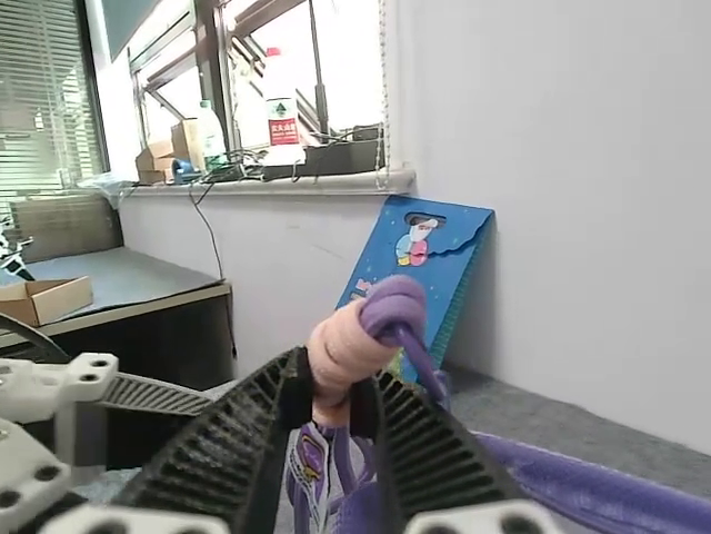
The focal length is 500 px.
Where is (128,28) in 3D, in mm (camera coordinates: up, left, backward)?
(994, 991, -2090)

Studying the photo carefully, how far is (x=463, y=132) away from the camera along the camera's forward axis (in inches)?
24.82

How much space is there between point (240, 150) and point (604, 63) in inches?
48.20

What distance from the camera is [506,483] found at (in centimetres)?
8.5

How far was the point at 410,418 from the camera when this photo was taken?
0.340ft

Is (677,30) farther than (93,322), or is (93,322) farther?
(93,322)

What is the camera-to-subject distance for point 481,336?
66.1 cm

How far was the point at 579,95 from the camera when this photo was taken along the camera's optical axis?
1.665ft

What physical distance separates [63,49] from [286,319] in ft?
7.23

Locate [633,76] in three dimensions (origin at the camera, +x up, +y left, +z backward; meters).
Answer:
(0.176, -0.246, -0.463)

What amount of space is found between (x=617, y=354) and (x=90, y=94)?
277.6cm

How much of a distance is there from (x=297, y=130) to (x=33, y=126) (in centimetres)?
204.3

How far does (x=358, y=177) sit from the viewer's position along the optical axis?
774 mm

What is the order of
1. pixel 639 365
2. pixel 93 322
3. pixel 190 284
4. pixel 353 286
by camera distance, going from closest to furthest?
pixel 639 365 → pixel 353 286 → pixel 93 322 → pixel 190 284

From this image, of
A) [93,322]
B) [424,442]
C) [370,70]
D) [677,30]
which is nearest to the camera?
[424,442]

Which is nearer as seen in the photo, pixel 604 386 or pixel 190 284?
pixel 604 386

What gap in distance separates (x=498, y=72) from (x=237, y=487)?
58.8 cm

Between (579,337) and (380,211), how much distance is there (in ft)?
1.17

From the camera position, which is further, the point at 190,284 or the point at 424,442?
the point at 190,284

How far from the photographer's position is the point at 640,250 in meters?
0.48

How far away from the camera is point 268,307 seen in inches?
46.92

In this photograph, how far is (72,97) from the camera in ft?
8.19

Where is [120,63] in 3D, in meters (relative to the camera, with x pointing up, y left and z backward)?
(0.993, 1.202, -2.457)
